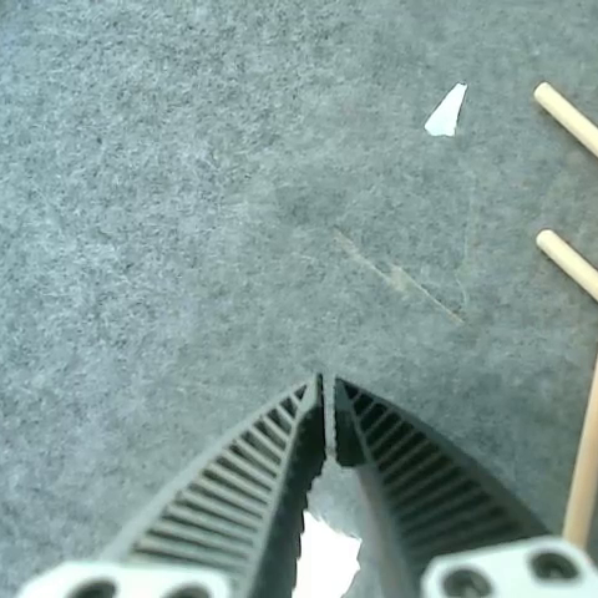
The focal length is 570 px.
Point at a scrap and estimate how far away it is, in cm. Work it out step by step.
Location: (446, 109)
Edges: (438, 136), (450, 90)
Apparent size = √((450 − 438)² + (136 − 90)²) = 48 px
Physical size ≈ 1.3 cm
Depth = focal length × physical size ÷ apparent size = 570 × 1.3 ÷ 48 = 15.4 cm
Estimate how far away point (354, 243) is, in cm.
14.9
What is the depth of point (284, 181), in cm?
15.4
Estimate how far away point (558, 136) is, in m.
0.15
